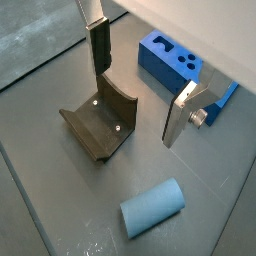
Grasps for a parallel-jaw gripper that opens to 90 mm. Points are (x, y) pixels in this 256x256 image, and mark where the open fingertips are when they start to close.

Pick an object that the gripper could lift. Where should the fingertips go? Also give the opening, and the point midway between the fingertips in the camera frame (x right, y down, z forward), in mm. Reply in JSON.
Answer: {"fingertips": [[143, 185], [160, 233]], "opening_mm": 62, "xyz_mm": [44, 102, 264]}

